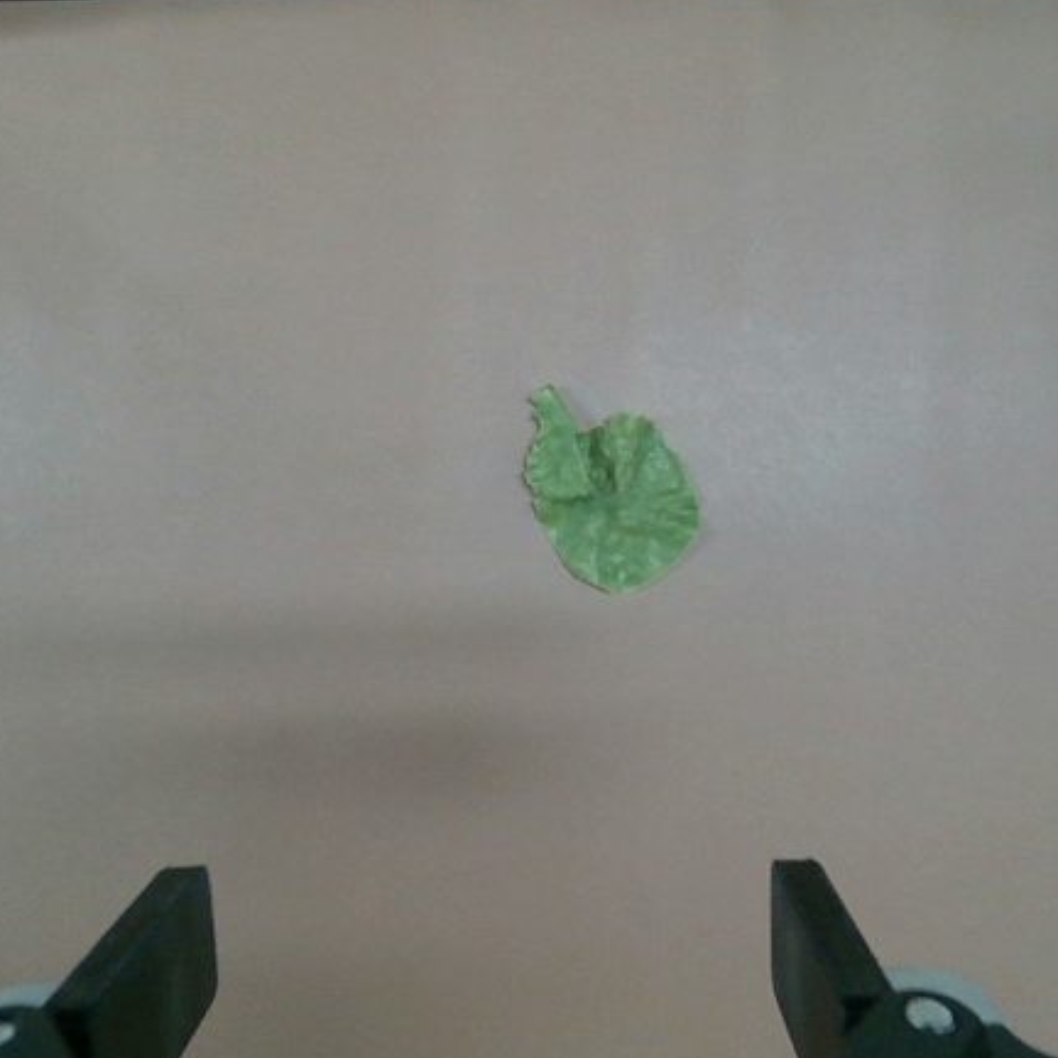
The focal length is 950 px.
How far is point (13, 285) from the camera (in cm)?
64.4
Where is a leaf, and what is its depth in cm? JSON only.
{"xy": [613, 491], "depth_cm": 62.7}
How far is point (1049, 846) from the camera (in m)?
0.625
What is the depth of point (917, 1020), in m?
0.103
